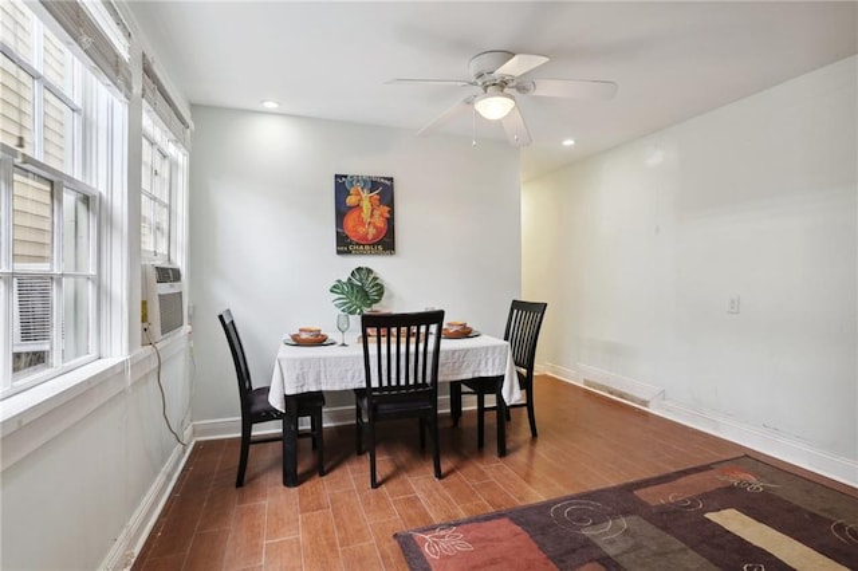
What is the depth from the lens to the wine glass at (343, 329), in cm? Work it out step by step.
Edge pixels: (343, 312), (343, 346)
Actual size across the view ≈ 23.3 cm
Apparent size = 346 − 312 = 34 px
Focal length ≈ 420 px
Depth = focal length × actual size / apparent size = 420 × 23.3 / 34 = 287.8 cm
